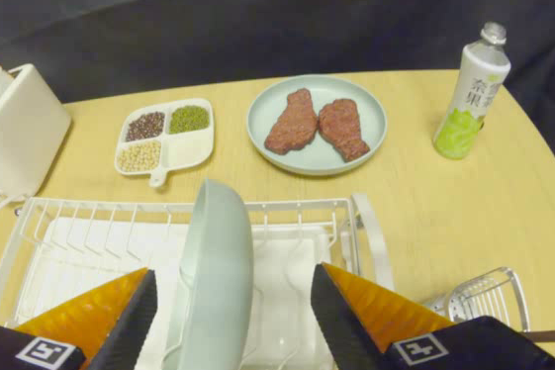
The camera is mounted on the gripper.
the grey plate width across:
21.0 cm
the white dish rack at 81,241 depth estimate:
36.2 cm
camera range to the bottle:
25.5 cm
